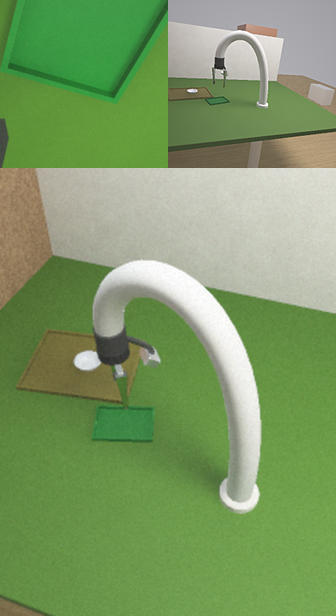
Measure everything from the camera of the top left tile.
Input: How far is it from pixel [1, 108] over to the tray located at [97, 9], in metres? Tell me briefly.
Output: 0.137 metres or so.
Input: When you look at this picture and think about how far things are from the camera, which would you say is nearer, pixel [156, 167] or pixel [62, 6]? Answer in a sentence.
Output: The nearer one is pixel [62, 6].
Input: Distance of pixel [136, 49] from the lens, in metres? Tell me briefly.
Output: Depth: 0.220 metres.
Input: distance from camera to the tray located at [97, 9], in metres? Answer in a sentence.
Output: It's roughly 0.197 metres from the lens.
Input: Is the camera more than 0.2 metres away from pixel [1, 108]? True or false?
Output: true
Input: What's the camera depth reading for pixel [3, 1], in metres? Answer in a sentence.
Output: It's roughly 0.192 metres from the lens.
Input: Quick one: depth of pixel [125, 66], in metres? Answer in a sentence.
Output: The camera is 0.231 metres from pixel [125, 66].
